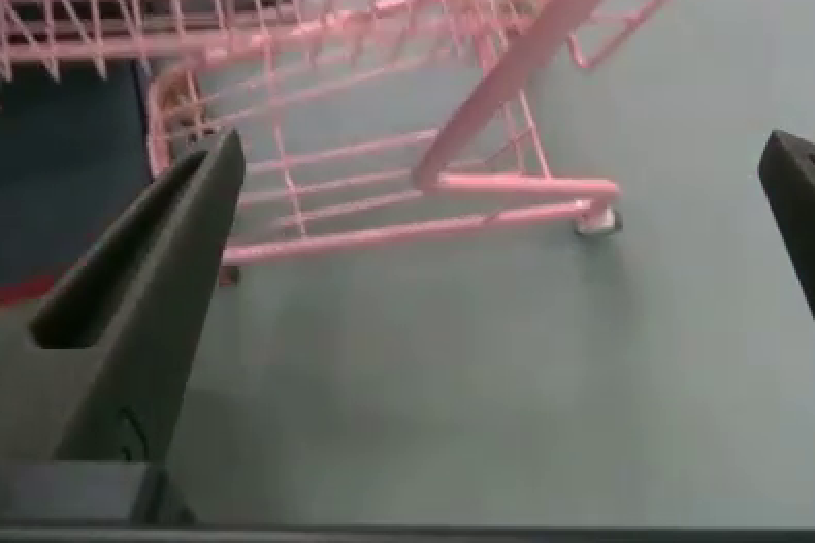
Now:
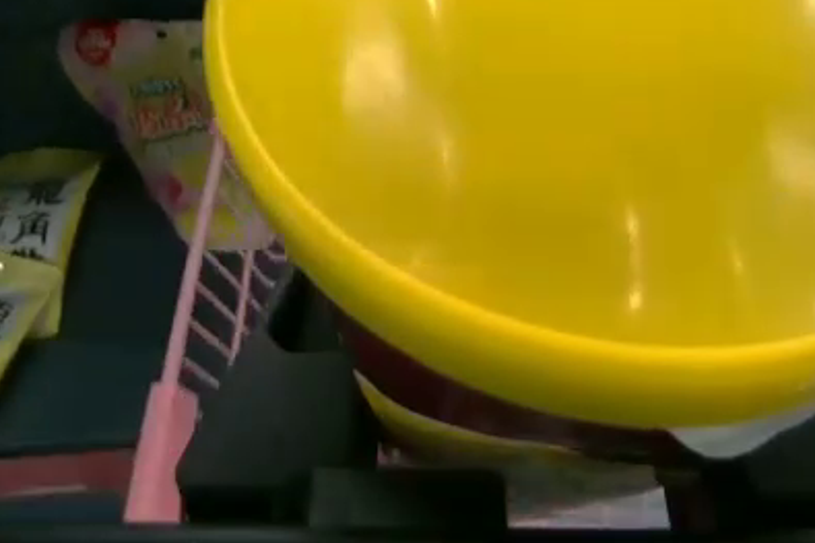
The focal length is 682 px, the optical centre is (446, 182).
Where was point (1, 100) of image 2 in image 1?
out of view
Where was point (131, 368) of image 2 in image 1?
out of view
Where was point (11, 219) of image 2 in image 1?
out of view
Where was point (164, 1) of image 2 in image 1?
out of view
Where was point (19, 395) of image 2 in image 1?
out of view
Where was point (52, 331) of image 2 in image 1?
out of view
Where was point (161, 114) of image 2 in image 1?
out of view
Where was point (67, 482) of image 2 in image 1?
out of view
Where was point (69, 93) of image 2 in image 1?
out of view
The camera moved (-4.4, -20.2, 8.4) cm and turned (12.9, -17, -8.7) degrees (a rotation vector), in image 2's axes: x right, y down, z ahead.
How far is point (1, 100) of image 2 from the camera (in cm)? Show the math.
In image 1: out of view, so can't triangulate
Estimated depth ≈ 61.5 cm
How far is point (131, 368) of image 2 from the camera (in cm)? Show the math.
In image 1: out of view, so can't triangulate
Estimated depth ≈ 56.2 cm
